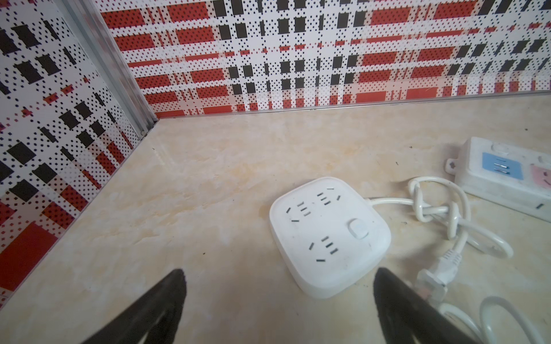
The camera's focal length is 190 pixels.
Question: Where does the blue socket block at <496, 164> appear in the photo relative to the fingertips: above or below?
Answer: Above.

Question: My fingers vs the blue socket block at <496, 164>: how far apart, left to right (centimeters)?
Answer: Right 25.8 centimeters.

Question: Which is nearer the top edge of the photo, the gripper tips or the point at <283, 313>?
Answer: The gripper tips.

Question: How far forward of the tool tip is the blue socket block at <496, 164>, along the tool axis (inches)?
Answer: 5.7 inches.

